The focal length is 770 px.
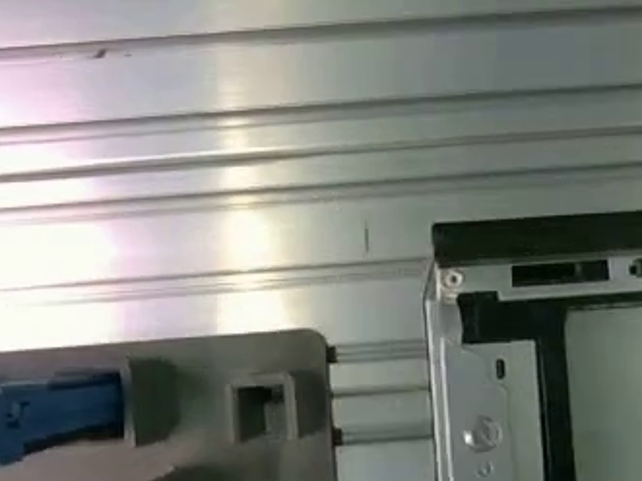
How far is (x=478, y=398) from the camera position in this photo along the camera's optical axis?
0.197 meters

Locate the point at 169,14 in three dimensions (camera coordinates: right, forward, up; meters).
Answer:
(-0.073, 0.409, 0.111)

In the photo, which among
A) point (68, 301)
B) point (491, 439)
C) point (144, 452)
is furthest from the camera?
point (68, 301)

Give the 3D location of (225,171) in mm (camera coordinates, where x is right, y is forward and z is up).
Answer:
(-45, 394, 33)

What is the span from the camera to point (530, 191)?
0.375 meters

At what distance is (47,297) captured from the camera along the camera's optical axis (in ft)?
1.298

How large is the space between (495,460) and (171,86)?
10.80 inches

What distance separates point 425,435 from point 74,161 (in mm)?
219

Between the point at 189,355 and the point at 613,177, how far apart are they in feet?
0.739

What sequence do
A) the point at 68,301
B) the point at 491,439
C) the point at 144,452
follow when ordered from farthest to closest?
1. the point at 68,301
2. the point at 144,452
3. the point at 491,439

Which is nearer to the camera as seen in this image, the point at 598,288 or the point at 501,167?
the point at 598,288

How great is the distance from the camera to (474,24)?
39.0 centimetres

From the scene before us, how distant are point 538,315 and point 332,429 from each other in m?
0.189

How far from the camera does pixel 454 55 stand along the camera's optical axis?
38.9 cm

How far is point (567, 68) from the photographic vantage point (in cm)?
38.2

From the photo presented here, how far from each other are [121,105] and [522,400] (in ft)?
0.914

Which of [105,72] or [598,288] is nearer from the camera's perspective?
[598,288]

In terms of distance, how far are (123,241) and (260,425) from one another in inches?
4.57

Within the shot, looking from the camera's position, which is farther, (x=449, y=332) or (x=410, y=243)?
(x=410, y=243)

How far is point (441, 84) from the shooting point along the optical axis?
15.26 inches

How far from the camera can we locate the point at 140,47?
409mm

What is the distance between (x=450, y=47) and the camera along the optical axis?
15.35 inches

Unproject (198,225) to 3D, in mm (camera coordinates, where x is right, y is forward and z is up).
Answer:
(-59, 392, 6)
